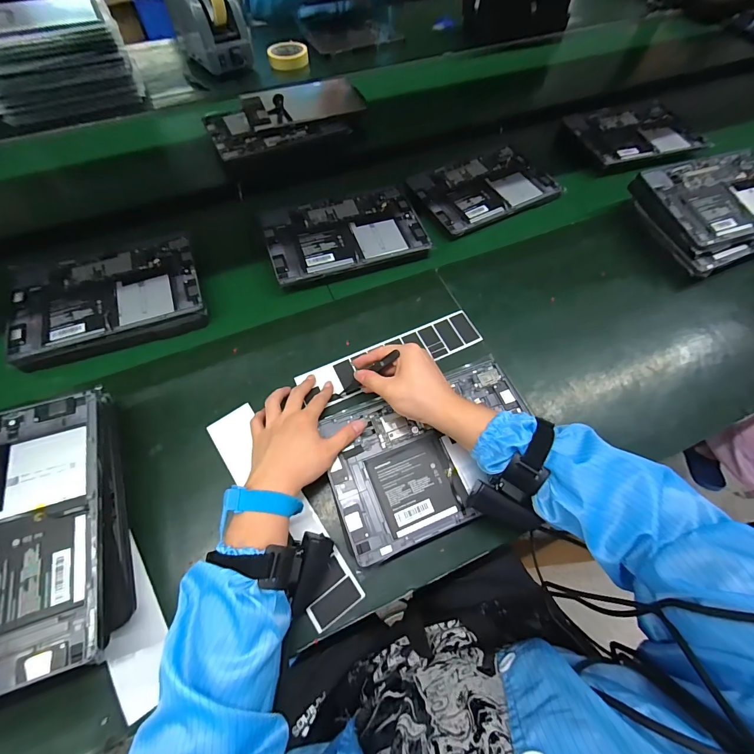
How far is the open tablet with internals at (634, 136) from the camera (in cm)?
72.5
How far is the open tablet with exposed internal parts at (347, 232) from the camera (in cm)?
59.4
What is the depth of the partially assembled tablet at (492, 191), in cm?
66.0
